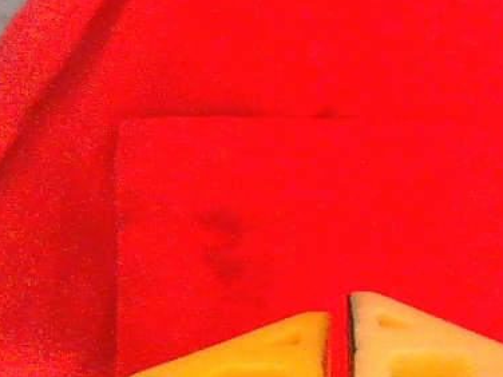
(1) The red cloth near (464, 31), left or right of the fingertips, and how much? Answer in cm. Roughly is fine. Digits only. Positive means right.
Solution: 3
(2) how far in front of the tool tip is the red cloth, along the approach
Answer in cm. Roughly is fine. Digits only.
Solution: 6
